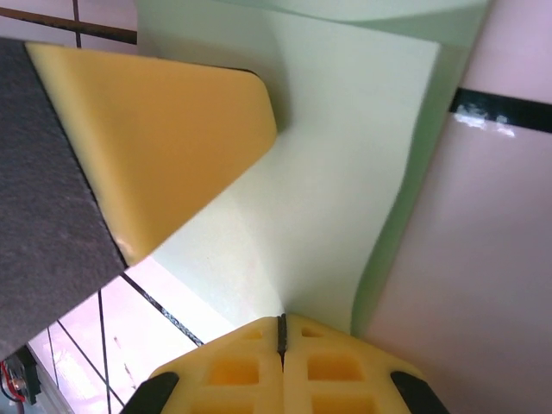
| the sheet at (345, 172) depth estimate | 7.3 centimeters |
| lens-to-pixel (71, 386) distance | 27.6 centimeters |
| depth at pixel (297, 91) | 7.5 centimeters |
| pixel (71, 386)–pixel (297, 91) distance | 31.4 centimeters |
